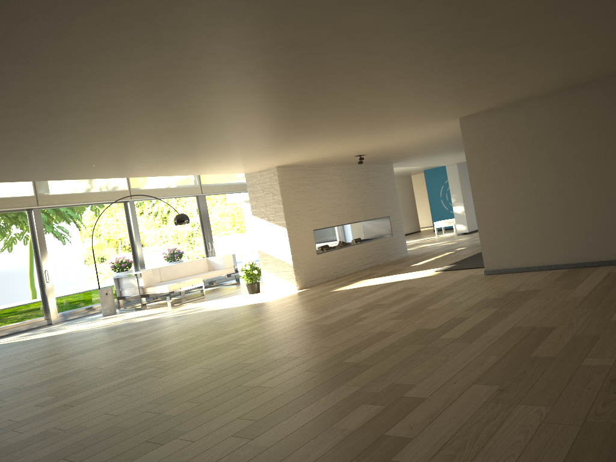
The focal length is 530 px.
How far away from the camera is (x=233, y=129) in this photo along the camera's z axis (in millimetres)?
4888

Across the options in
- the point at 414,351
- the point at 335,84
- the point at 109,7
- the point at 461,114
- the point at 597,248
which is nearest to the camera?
the point at 109,7

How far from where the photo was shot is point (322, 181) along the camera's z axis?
360 inches

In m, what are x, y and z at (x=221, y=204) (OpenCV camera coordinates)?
(-2.07, -0.48, 12.82)

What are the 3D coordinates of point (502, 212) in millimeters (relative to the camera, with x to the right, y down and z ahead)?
(2314, -137, 6344)

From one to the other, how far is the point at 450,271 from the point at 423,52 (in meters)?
4.50

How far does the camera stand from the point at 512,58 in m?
4.03

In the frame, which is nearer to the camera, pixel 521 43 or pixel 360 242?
pixel 521 43

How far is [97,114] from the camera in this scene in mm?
3633

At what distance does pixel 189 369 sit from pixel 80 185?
22.7 feet

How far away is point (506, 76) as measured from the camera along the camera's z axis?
462 centimetres

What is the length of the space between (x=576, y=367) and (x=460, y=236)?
11621 mm

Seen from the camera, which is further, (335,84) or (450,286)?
(450,286)

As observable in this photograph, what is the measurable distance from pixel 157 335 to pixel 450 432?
4.63 m

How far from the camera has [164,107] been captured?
3.74 metres

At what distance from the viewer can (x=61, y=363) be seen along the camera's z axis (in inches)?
216

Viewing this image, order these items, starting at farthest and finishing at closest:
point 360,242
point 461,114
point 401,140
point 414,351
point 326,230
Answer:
point 326,230 > point 360,242 > point 401,140 > point 461,114 > point 414,351

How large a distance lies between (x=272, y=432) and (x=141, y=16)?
1.99m

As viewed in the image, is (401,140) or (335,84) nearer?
(335,84)

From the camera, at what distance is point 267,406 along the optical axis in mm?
3004

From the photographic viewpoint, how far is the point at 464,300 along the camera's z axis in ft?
16.9

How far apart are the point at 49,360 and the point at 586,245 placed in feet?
19.6

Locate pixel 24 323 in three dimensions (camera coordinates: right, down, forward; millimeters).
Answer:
(-4845, 1708, 9131)
